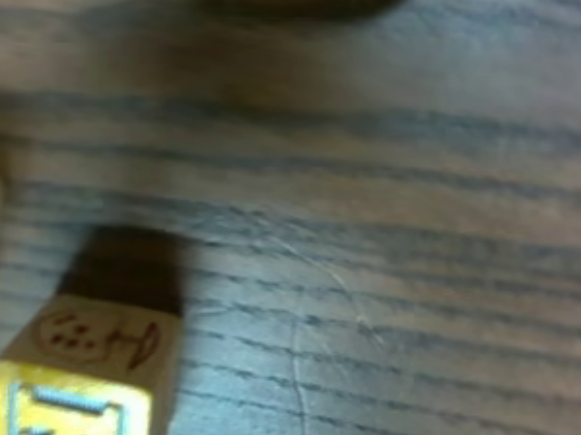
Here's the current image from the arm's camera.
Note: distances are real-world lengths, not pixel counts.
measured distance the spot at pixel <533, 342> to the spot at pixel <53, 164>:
4 inches
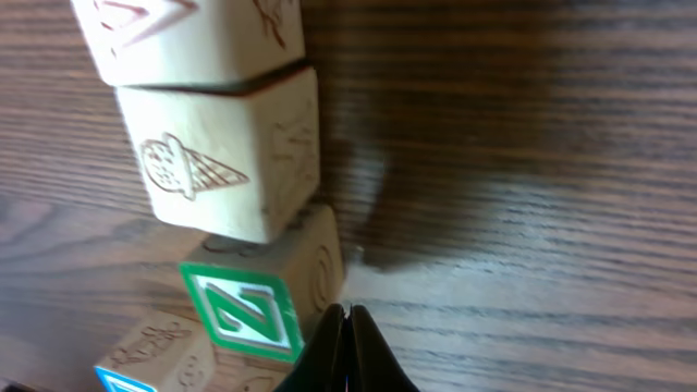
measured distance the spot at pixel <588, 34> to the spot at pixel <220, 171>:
3 inches
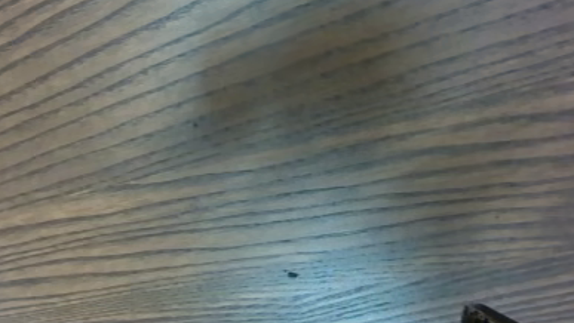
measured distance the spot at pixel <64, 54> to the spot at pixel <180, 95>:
2 inches
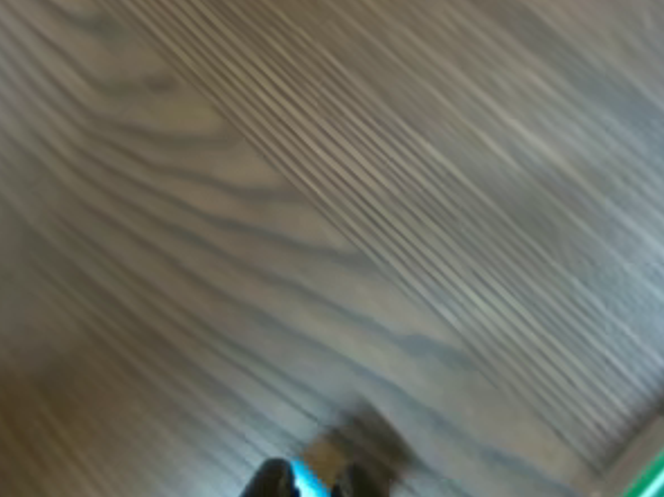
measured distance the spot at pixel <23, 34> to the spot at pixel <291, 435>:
7 inches
